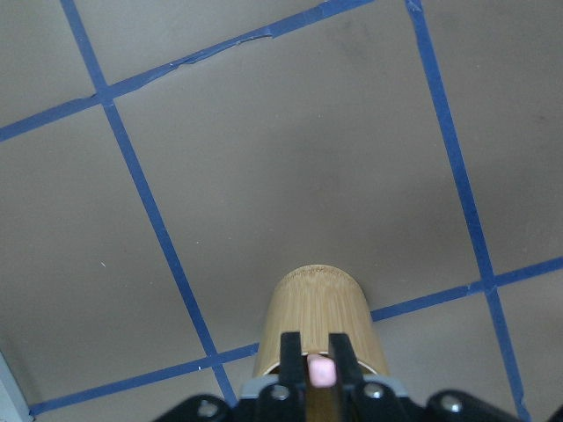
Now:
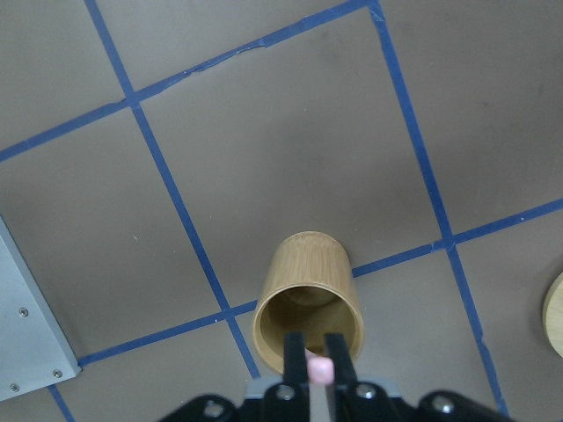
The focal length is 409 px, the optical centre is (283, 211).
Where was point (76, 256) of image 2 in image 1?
[31, 284]
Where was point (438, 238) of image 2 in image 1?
[476, 279]
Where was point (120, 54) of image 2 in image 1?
[92, 39]
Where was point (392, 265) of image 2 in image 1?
[418, 309]
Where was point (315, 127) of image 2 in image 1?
[330, 137]
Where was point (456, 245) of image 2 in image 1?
[498, 288]
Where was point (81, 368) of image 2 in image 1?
[33, 418]
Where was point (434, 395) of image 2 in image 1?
on the gripper
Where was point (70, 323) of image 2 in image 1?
[22, 365]
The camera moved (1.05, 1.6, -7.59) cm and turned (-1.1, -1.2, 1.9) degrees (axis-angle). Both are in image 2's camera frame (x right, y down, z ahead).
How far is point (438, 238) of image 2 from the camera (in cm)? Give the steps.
In image 1: (476, 279)
Lens distortion: small
With the camera's turn undone = (476, 279) rotated by (1.1, 1.2, -1.9) degrees = (488, 265)
Parallax in x = 488 - 438 = 50 px
Pixels from centre = 488 - 283 = 205 px
Depth = (focal length * move right - pixels from centre * move ahead) / parallax = (409 * 1.05 - 205 * (-7.59)) / 50 = (429.45 - (-1555.95)) / 50 = 1985.4 / 50 = 39.7 cm
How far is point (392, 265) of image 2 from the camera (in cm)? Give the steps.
In image 1: (418, 309)
Lens distortion: small
With the camera's turn undone = (418, 309) rotated by (1.1, 1.2, -1.9) degrees = (430, 297)
Parallax in x = 430 - 392 = 38 px
Pixels from centre = 430 - 283 = 147 px
Depth = (focal length * move right - pixels from centre * move ahead) / parallax = (409 * 1.05 - 147 * (-7.59)) / 38 = (429.45 - (-1115.73)) / 38 = 1545.18 / 38 = 40.7 cm
